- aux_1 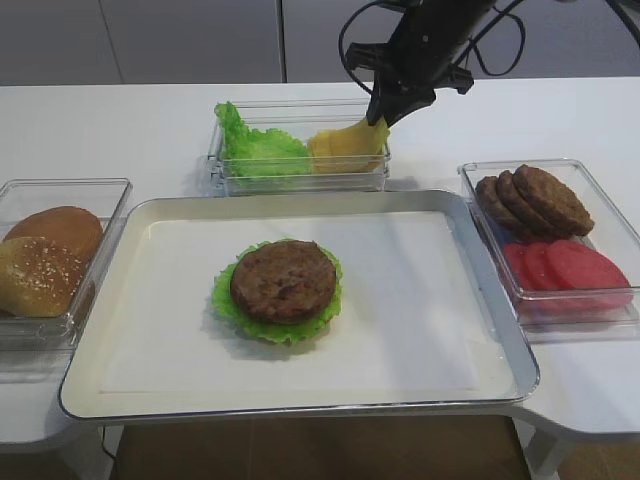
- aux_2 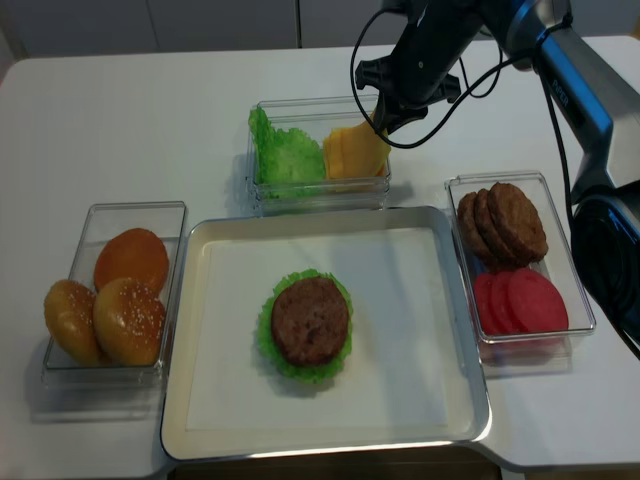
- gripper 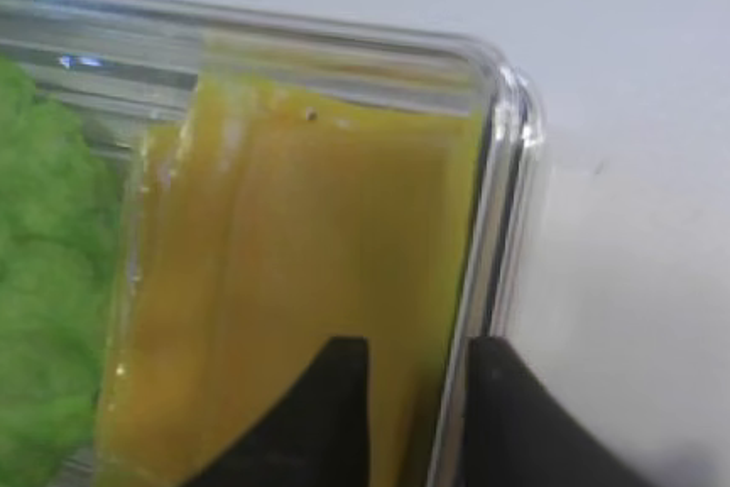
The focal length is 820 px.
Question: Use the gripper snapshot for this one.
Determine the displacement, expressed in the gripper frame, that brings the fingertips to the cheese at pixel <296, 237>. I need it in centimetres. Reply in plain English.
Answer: About 2.3 centimeters to the left, 1.5 centimeters up and 4.7 centimeters forward.

